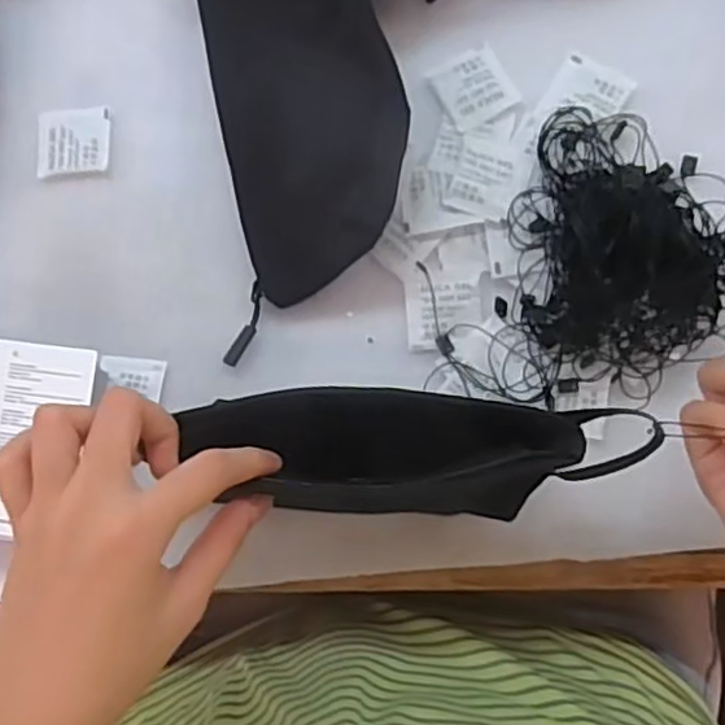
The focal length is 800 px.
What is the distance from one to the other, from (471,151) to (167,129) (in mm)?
167

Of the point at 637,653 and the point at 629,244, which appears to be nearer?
the point at 629,244

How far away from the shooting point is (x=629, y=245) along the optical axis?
39.0 cm

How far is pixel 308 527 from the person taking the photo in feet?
1.344

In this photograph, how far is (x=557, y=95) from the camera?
0.433 m

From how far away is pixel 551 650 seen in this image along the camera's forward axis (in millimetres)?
434

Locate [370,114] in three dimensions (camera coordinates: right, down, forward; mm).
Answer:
(3, -119, 389)

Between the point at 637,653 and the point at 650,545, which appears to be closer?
the point at 650,545

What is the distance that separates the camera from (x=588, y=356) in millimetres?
405

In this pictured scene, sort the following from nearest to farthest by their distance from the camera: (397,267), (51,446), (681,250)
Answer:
(51,446)
(681,250)
(397,267)

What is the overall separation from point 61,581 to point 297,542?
150 mm

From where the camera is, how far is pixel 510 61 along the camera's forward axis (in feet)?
1.441

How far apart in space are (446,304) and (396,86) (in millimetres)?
111

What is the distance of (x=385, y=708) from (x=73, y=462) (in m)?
0.186

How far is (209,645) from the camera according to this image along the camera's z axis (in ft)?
1.561

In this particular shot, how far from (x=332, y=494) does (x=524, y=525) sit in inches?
4.58

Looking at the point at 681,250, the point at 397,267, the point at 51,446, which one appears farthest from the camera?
the point at 397,267

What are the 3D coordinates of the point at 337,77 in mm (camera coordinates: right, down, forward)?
(-12, -138, 391)

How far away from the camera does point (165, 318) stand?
1.391 feet

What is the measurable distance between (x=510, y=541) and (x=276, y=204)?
209 millimetres

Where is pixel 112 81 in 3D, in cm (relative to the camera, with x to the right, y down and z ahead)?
(-14.2, -15.9, 45.3)

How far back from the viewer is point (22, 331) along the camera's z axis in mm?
435

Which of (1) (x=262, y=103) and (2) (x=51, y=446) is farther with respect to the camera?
(1) (x=262, y=103)
